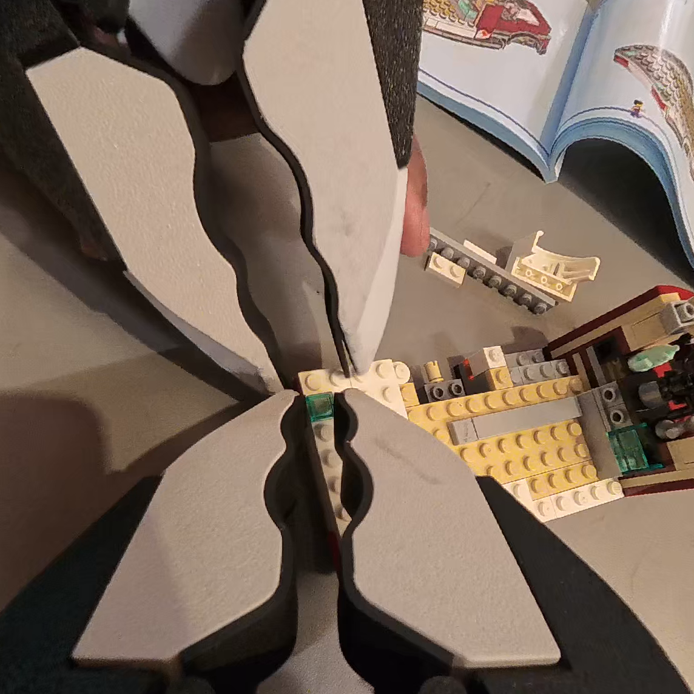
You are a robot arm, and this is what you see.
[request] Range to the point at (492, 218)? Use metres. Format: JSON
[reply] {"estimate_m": 0.24}
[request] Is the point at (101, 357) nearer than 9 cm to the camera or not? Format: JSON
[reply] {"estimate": false}
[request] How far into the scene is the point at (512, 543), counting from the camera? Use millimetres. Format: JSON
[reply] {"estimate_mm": 77}
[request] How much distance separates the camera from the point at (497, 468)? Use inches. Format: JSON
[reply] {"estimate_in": 6}
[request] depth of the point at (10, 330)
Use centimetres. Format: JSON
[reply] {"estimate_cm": 14}
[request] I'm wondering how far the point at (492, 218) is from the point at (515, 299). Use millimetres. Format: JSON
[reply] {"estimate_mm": 40}
